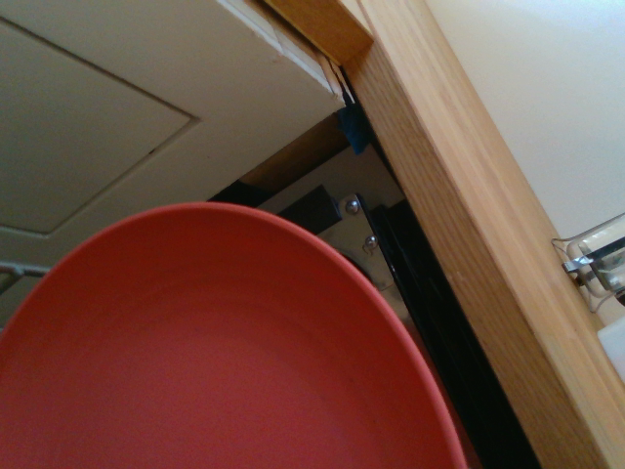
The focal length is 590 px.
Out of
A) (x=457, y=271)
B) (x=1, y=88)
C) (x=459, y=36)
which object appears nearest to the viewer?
(x=1, y=88)

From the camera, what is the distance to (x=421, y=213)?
12.72 inches

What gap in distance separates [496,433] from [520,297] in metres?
0.08

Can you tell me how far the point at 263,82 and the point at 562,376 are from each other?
20.4cm

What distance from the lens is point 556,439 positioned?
272mm

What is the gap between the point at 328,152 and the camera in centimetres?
42.7

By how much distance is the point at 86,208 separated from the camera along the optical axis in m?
0.35

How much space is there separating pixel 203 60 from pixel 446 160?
0.462ft

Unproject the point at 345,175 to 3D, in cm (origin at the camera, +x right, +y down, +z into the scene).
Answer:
(2.2, -3.8, 41.4)

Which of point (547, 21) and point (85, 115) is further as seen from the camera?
point (547, 21)

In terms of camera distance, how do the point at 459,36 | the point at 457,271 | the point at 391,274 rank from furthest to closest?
the point at 459,36 > the point at 391,274 > the point at 457,271

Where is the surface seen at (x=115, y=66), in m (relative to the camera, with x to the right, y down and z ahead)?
(-0.088, -0.072, 0.265)

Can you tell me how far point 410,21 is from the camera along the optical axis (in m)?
0.59

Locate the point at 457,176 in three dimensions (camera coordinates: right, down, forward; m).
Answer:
(0.079, -0.029, 0.328)

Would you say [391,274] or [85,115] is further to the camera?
[391,274]

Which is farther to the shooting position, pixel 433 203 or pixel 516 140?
pixel 516 140

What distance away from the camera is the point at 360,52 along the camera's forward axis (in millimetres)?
360

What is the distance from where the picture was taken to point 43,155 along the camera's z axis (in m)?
0.30

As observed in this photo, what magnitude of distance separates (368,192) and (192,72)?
16.5 cm

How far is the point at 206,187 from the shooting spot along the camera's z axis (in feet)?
1.23

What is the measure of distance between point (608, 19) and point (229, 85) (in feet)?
2.77

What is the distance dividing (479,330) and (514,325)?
0.02m

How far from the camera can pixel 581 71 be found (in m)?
0.94
